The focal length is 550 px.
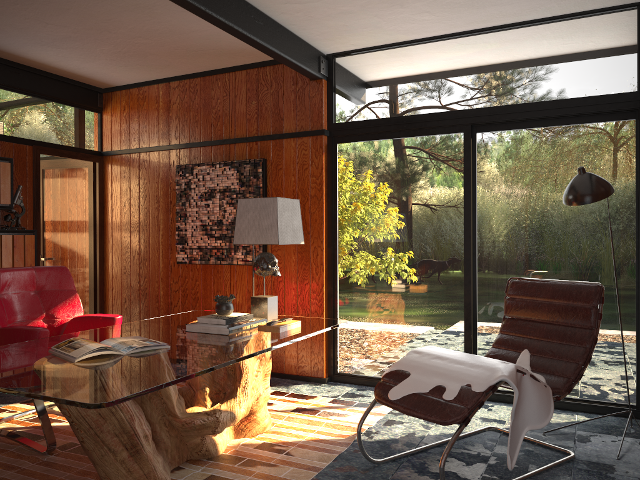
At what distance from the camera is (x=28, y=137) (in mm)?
4677

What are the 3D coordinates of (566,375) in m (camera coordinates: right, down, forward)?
(1.26, 0.69, 2.83)

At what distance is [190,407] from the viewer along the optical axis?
3.04 meters

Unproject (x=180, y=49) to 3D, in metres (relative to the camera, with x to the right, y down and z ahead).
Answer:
(-1.07, -1.46, 4.24)

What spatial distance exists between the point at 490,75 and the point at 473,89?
5.5 inches

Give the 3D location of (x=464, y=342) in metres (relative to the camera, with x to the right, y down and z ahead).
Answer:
(1.02, 0.73, 3.91)

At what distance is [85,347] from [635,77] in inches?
137

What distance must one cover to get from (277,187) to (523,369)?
2.54 meters

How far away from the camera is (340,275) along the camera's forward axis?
4336mm

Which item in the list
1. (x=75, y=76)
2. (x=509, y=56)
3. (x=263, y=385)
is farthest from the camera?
(x=75, y=76)

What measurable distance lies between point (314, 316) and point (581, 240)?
78.5 inches

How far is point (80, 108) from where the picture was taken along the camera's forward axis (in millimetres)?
5144

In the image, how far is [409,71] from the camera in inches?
161

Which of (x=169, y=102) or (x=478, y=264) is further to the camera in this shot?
(x=169, y=102)

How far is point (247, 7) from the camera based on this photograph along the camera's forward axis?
11.1 feet

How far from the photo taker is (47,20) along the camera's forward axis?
368 cm

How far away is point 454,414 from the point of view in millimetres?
2323

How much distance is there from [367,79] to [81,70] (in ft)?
8.14

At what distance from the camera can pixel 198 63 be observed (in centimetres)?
458

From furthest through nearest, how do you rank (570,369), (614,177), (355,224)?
(355,224) > (614,177) > (570,369)

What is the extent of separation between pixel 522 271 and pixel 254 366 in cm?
194

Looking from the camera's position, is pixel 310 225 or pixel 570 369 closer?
pixel 570 369

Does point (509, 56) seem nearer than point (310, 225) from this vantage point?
Yes
